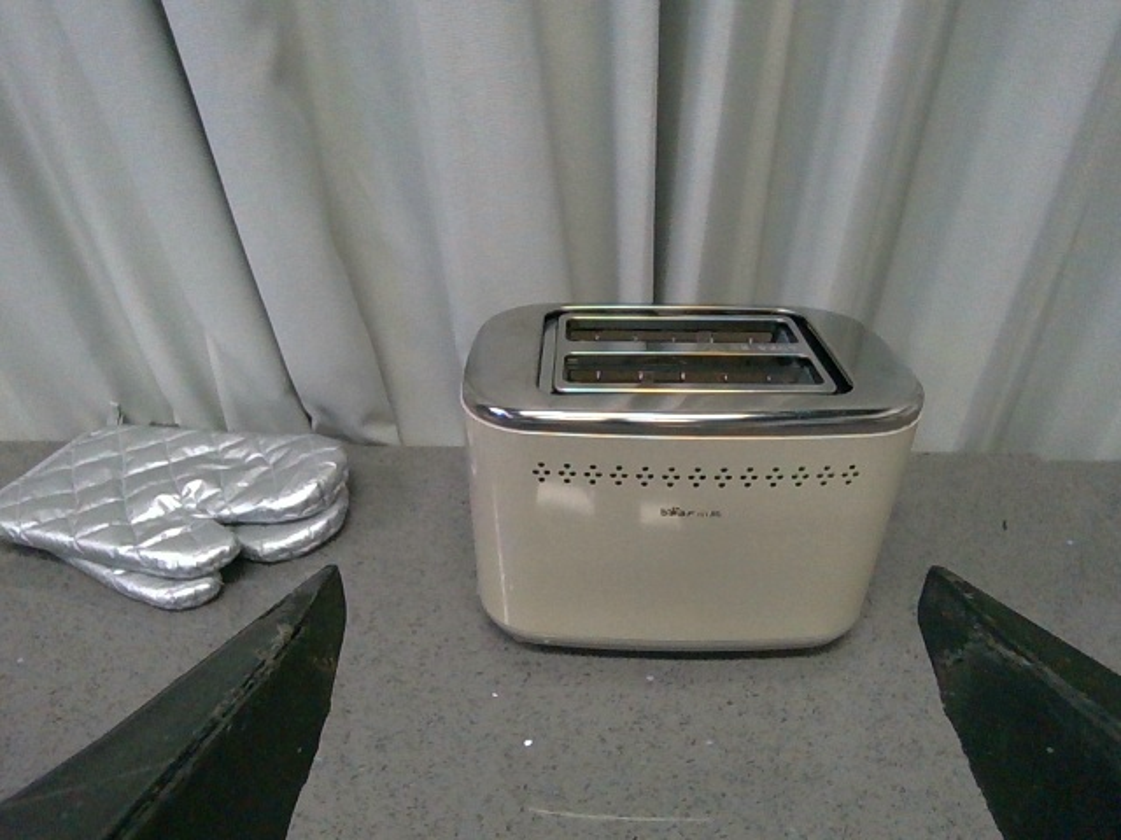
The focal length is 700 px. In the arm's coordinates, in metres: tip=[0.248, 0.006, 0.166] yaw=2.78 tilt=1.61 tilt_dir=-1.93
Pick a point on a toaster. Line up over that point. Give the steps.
Toaster: pixel (687, 468)
Where the gripper would land: below the image
Error right in the image ≈ 0.051 m
Error up in the image ≈ 0.224 m
Image right, in the arm's axes = (cos(yaw), sin(yaw)) = (cos(2.78), sin(2.78)) = (-0.935, 0.354)
Image up, in the arm's axes = (-sin(yaw), cos(yaw)) = (-0.354, -0.935)
Move = error right × image right + error up × image up = 0.051 × (-0.935, 0.354) + 0.224 × (-0.354, -0.935) = (-0.127, -0.191) m
New position = tip + move = (0.248, 0.006) + (-0.127, -0.191) = (0.121, -0.185) m
Length of the move = √((-0.127)² + (-0.191)²) = 0.229 m
Lined up already (within 0.02 m)? 0.229 ≥ 0.02, so no
